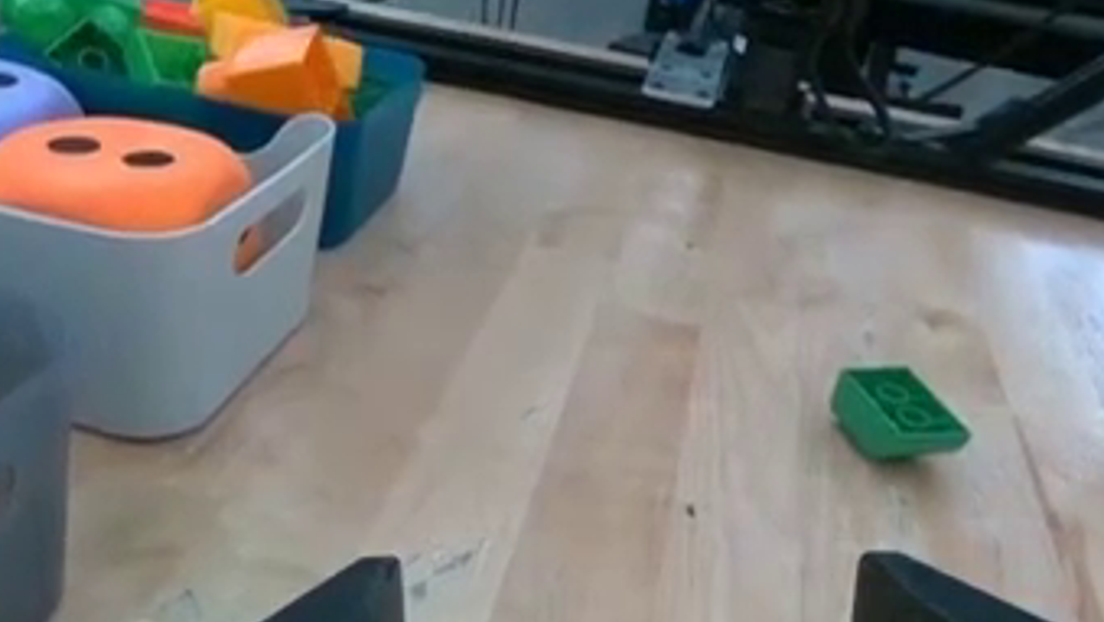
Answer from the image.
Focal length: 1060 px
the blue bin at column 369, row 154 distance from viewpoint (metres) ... 0.50
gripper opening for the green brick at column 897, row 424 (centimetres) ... 5
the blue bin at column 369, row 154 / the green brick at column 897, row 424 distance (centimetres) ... 27
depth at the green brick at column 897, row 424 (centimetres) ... 41
